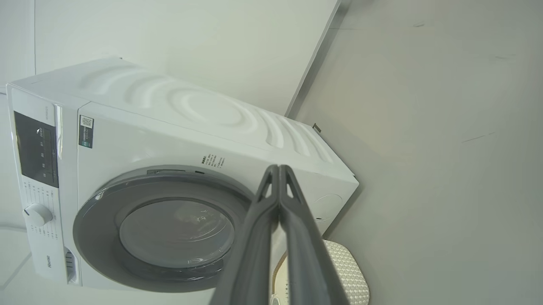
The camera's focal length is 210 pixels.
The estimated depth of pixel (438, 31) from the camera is 21.0in.
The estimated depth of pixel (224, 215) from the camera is 22.5in.
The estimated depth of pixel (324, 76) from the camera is 40.6in.
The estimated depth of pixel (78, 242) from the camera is 18.4in.
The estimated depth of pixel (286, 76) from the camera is 40.9in.
